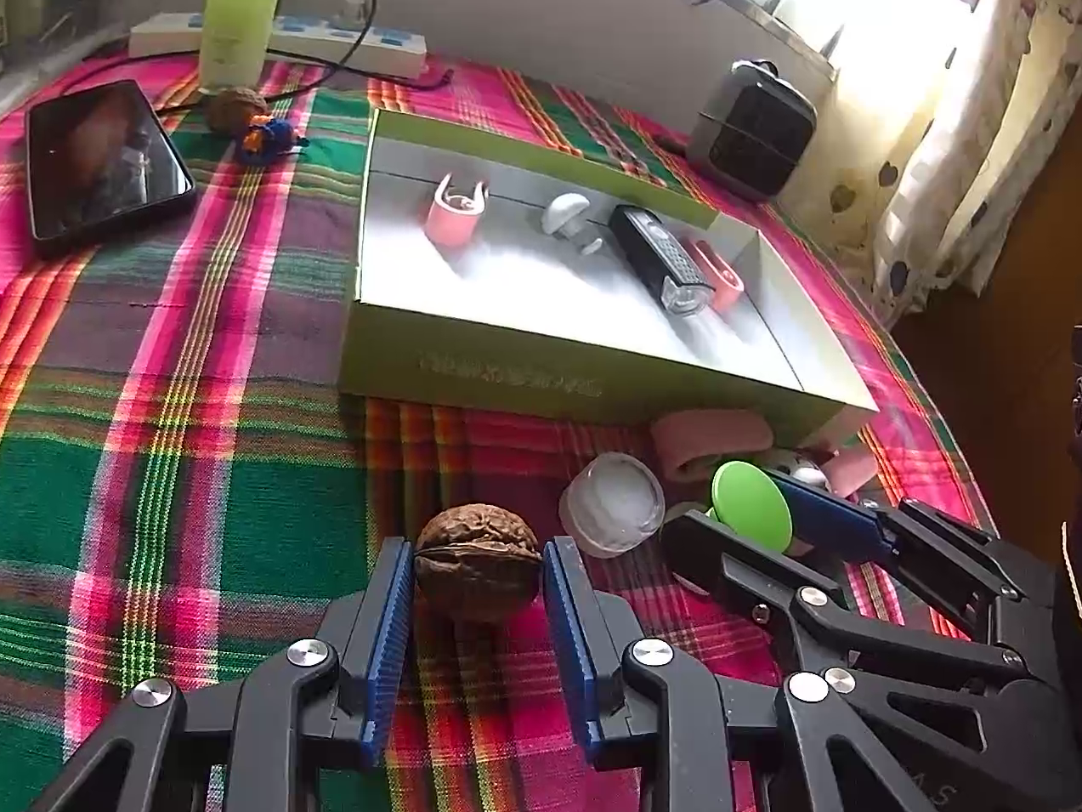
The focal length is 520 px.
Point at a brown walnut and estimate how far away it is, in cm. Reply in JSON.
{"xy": [478, 565], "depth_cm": 11.1}
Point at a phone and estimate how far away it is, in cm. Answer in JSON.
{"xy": [104, 161], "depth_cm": 17.1}
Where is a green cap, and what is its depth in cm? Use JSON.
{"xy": [751, 493], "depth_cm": 14.1}
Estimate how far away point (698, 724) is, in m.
0.06
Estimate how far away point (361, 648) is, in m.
0.08
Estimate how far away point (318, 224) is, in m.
0.20
